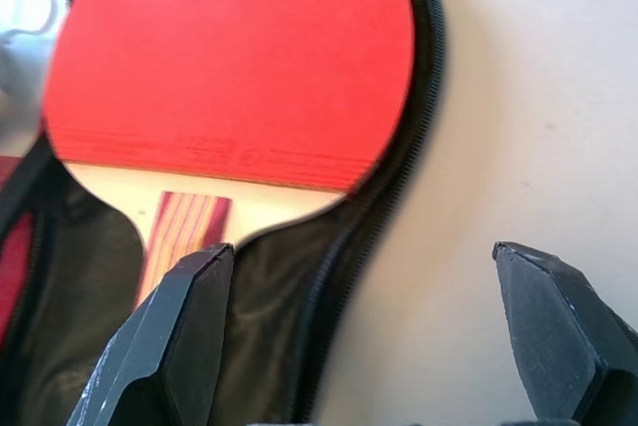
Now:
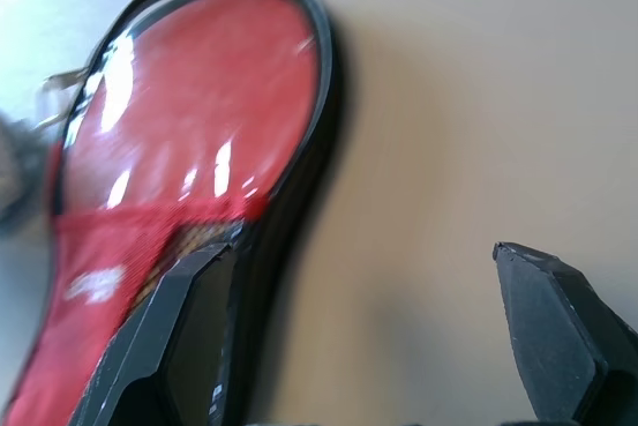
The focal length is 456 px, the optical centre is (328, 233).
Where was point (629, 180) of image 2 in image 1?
out of view
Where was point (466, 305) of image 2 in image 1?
hidden
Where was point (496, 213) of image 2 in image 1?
[628, 250]
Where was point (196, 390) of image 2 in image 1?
on the gripper
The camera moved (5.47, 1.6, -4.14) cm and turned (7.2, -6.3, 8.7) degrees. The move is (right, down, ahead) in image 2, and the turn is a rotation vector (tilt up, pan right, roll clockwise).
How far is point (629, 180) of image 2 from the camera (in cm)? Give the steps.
Match in image 1: out of view, so can't triangulate
Estimated depth ~ 17.4 cm
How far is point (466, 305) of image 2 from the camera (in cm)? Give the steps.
Match in image 1: hidden, so can't triangulate
Estimated depth ~ 17.5 cm
